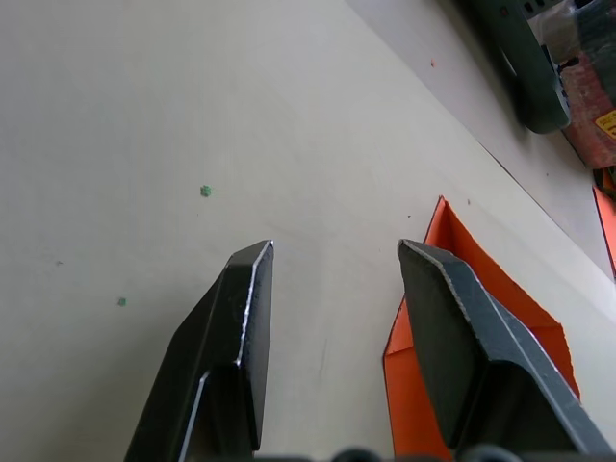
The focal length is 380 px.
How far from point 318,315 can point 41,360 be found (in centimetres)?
7.6

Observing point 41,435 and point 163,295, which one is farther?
point 163,295

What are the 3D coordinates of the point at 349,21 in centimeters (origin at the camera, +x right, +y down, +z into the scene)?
(2.1, -10.4, 19.0)

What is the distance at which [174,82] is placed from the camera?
4.60 inches

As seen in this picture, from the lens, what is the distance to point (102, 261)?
91 millimetres

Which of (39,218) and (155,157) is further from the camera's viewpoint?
(155,157)

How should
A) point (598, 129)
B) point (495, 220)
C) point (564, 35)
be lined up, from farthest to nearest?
point (598, 129) → point (564, 35) → point (495, 220)

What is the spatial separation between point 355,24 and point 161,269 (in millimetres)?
161

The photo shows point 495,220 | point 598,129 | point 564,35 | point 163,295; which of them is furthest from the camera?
point 598,129

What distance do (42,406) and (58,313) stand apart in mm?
19

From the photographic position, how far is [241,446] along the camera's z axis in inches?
2.53

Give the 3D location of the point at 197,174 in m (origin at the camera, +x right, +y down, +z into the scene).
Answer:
(-0.033, -0.016, 0.113)

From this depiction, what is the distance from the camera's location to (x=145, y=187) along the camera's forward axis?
0.337ft

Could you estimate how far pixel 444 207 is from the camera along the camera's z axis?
200 mm

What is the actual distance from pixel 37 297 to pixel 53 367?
0.050 feet

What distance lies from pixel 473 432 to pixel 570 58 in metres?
0.444

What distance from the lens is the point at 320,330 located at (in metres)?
0.125

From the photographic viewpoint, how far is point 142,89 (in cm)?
11.0

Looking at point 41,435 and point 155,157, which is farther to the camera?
point 155,157

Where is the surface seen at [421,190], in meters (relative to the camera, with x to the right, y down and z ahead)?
(0.057, -0.020, 0.193)

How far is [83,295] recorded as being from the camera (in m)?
0.087

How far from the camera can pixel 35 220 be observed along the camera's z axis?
0.085 metres

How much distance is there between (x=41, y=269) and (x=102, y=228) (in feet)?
0.052
